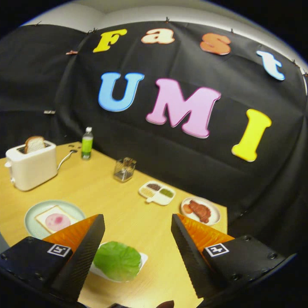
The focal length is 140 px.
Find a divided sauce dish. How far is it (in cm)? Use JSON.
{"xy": [156, 192], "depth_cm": 63.3}
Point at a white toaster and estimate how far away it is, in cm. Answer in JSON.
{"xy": [31, 167], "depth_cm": 40.7}
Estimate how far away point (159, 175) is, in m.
0.85
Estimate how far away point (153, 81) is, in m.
0.68
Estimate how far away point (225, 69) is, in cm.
49.1
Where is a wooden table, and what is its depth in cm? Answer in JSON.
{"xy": [108, 192], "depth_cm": 58.8}
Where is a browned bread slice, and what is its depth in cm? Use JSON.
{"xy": [34, 143], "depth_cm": 41.9}
